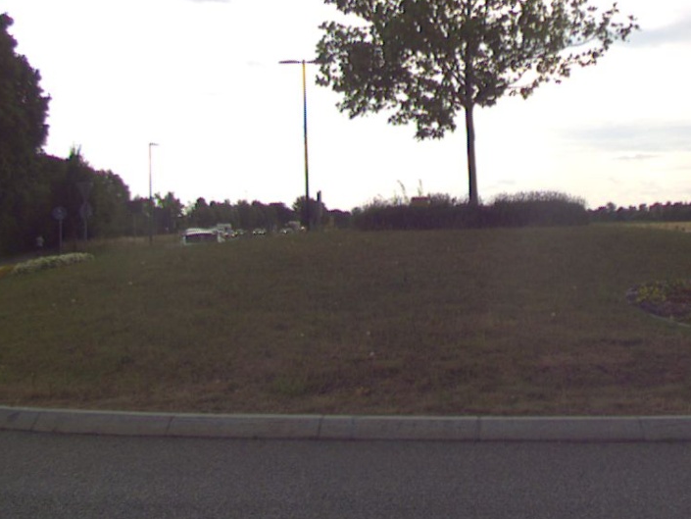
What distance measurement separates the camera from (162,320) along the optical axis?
997cm

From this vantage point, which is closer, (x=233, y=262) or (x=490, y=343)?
(x=490, y=343)

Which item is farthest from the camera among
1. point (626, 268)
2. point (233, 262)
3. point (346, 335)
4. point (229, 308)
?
point (233, 262)

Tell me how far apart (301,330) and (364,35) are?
34.5 feet

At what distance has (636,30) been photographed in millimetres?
15849

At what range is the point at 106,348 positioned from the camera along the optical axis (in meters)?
9.24

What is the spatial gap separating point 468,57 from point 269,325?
8119 millimetres

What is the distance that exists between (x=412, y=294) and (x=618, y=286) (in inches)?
96.2

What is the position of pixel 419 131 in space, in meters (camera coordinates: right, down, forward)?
(1.26, -2.05, 16.04)

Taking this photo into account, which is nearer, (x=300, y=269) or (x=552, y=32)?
(x=300, y=269)

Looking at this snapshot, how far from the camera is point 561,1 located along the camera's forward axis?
1745 cm

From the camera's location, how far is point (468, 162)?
1789cm

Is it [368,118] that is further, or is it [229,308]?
[368,118]

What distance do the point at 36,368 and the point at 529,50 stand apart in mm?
11000

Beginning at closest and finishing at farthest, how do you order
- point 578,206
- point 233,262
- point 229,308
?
point 229,308
point 233,262
point 578,206

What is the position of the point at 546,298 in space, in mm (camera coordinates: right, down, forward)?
(2200, 416, 10520)

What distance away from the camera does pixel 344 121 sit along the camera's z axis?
59.8 feet

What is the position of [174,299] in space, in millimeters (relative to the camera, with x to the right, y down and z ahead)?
(-1849, 426, 11055)

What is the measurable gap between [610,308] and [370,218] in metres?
7.46

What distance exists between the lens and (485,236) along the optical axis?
14.5 m

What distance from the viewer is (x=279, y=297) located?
1078 cm

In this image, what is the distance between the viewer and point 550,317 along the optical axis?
9632mm

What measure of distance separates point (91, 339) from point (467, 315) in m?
3.61
